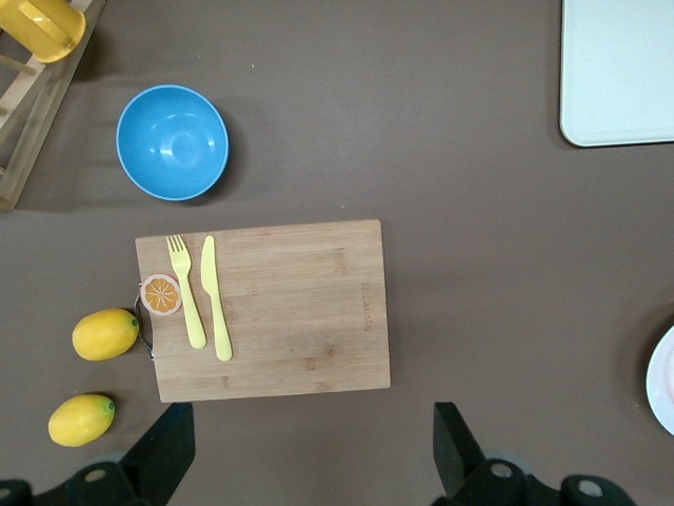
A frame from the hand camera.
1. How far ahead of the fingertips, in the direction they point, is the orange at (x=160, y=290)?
38.4cm in the pointing direction.
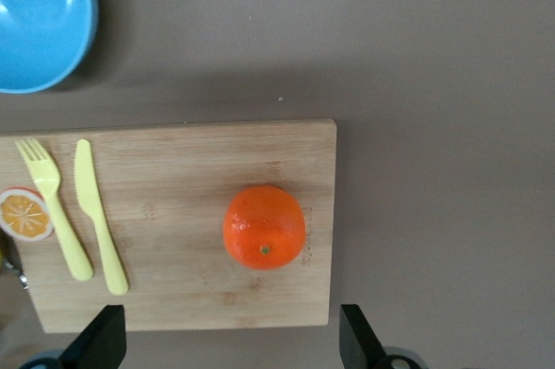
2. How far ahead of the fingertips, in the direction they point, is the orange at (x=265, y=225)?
13.5cm in the pointing direction.
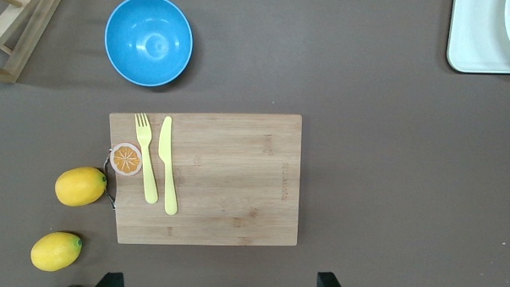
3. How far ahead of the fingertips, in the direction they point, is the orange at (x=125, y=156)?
40.4cm in the pointing direction.
